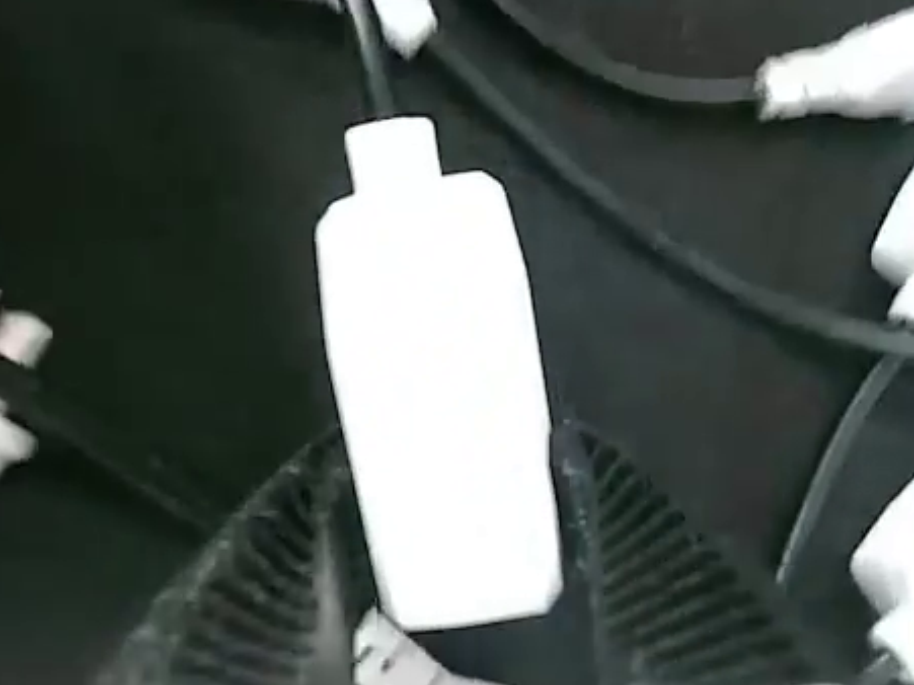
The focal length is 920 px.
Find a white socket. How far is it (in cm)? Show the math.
Location: (434, 379)
Edge pixels: (397, 117), (474, 624)
Size in the image = √((474 − 397)² + (624 − 117)²) = 513 px
Real size ≈ 6.3 cm
Depth = focal length × real size ÷ size in the image = 920 × 6.3 ÷ 513 = 11.3 cm
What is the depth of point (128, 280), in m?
0.14
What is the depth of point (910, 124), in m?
0.19
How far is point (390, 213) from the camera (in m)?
0.11
